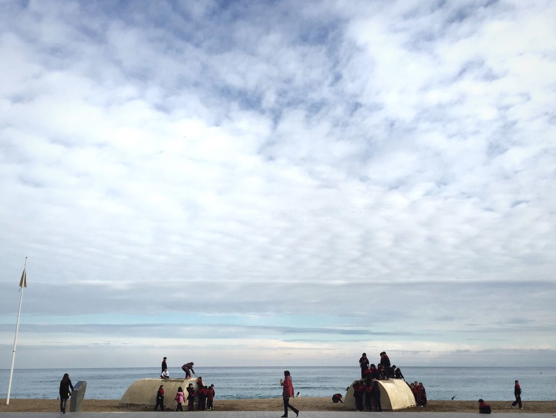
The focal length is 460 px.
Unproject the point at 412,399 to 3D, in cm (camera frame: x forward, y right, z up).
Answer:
(2414, 701, -992)

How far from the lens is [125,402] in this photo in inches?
981

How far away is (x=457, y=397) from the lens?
58.9 metres

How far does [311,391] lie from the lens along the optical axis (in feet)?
229

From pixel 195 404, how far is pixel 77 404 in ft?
21.9

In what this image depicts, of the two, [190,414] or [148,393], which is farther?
[148,393]

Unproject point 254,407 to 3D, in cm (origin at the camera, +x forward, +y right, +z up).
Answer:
(2666, -133, -1137)

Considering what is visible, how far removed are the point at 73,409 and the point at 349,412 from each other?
11.5 m

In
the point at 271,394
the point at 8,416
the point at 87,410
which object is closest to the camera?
the point at 8,416

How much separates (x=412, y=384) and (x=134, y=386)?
612 inches

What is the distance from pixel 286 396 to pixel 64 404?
8885 millimetres

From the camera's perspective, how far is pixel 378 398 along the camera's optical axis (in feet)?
71.8

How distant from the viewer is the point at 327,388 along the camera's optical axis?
76.8 metres

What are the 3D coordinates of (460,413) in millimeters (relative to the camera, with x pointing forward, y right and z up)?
(20062, 7866, -8804)

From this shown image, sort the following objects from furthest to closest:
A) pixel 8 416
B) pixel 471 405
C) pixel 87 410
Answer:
pixel 471 405 → pixel 87 410 → pixel 8 416

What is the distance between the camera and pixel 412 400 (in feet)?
79.1

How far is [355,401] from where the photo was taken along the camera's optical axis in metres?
22.8

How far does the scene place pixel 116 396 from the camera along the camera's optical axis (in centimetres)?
5731

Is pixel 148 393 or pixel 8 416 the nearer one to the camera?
pixel 8 416

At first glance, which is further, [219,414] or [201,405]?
[201,405]

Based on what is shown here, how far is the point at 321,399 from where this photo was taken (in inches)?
1292

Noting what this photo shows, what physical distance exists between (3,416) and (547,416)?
20.8 meters

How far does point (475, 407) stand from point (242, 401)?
47.3ft
